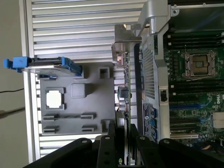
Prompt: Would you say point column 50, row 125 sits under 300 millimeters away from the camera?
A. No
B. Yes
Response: A

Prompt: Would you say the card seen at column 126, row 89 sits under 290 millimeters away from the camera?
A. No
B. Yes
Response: B

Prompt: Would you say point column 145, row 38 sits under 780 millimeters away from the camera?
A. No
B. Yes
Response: B

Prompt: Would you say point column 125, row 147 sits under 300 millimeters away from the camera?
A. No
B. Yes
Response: B

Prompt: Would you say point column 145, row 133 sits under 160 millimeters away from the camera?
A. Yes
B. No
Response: B

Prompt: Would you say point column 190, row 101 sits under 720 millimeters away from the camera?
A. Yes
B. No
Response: A

